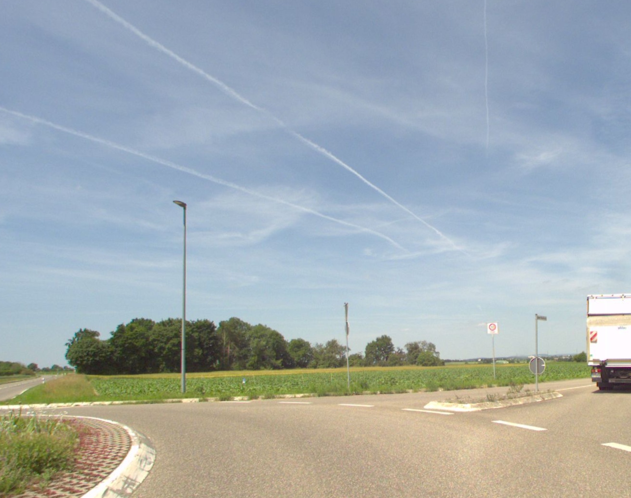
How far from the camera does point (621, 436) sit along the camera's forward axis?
21.4 ft

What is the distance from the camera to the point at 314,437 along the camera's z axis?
315 inches

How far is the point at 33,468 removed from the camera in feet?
18.3

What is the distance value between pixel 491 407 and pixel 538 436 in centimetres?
464

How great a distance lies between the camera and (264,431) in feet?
29.6

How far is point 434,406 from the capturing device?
12.1m

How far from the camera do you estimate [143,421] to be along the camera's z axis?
11494 mm

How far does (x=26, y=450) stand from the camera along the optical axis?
5796mm

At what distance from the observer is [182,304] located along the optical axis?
21.3 meters

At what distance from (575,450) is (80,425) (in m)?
8.91

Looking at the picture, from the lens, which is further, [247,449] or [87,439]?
[87,439]

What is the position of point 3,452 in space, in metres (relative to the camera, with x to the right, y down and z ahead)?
(-3.30, 2.23, 5.71)

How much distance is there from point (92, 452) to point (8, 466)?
1.42 m

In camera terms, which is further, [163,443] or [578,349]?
[578,349]

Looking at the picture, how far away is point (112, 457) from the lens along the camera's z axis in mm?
6497

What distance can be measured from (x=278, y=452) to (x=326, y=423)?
318 centimetres

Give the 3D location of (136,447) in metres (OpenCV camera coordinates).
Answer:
(-2.48, 2.83, 7.05)

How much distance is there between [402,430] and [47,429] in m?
5.40

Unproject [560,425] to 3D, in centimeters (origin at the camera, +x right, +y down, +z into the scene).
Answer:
(472, 334, 791)

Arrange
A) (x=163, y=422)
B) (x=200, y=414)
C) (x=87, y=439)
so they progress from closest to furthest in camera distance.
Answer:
1. (x=87, y=439)
2. (x=163, y=422)
3. (x=200, y=414)

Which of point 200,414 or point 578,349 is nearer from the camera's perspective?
point 200,414

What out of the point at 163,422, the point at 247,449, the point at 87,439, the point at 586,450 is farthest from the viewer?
the point at 163,422

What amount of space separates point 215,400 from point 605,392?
49.2 feet
